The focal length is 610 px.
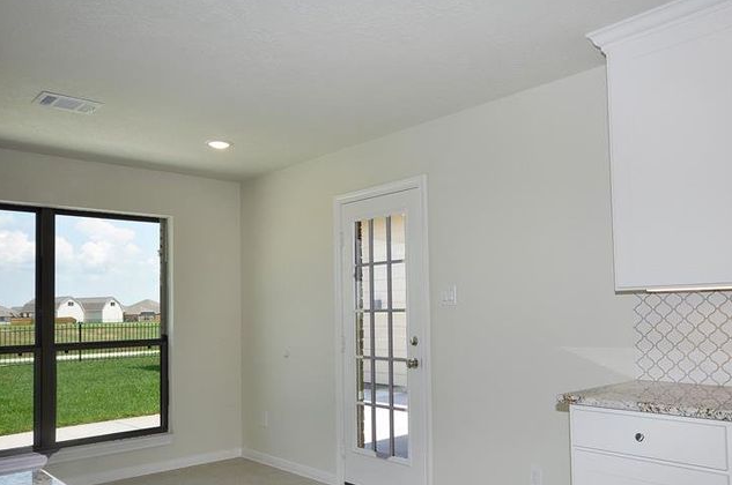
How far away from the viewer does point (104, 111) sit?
3.74m

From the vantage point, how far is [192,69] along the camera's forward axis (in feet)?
10.2

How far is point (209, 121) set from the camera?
3.95 meters

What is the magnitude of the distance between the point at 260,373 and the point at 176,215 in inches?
61.7

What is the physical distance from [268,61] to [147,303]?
9.86 ft

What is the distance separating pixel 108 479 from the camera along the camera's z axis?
4.78m

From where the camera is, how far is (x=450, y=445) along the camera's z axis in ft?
11.9

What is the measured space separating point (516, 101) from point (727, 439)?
6.98 ft

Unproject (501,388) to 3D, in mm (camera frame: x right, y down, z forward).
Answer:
(775, 837, 3374)

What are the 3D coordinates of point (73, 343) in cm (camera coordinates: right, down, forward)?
(-227, 80, 485)

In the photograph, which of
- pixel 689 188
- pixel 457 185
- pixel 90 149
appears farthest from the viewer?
pixel 90 149

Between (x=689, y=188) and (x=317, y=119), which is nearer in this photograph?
(x=689, y=188)

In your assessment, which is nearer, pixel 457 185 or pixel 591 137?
pixel 591 137

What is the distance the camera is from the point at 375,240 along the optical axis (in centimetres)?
434

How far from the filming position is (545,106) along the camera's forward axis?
329 cm

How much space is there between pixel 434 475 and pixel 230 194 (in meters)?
3.25

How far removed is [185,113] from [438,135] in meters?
1.56

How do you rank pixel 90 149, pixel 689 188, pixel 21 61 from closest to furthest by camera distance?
pixel 689 188 < pixel 21 61 < pixel 90 149

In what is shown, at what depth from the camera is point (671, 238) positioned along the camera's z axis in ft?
7.80

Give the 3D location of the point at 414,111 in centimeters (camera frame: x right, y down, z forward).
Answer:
(30, -80, 376)

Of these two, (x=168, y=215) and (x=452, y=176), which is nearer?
(x=452, y=176)

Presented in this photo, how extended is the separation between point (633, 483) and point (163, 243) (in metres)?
4.34

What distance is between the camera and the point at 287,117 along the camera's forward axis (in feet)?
12.6
